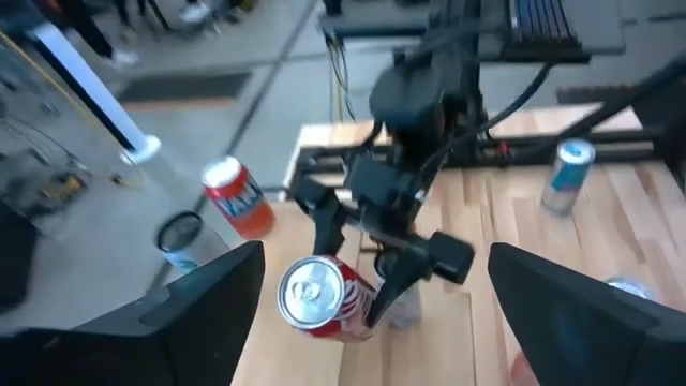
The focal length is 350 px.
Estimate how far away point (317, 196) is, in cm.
34.0
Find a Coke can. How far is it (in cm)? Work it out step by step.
Location: (327, 295)
Opposite edges: (322, 336), (329, 256)
Span in the image = sqrt((329 - 322)^2 + (336 - 256)^2) = 80 px
Real span: about 5.8 cm
Depth = focal length * real span / span in the image = 350 * 5.8 / 80 = 25.4 cm
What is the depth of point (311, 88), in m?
2.668
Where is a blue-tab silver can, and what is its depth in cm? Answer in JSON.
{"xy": [575, 157], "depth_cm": 53.1}
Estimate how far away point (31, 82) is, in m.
3.181
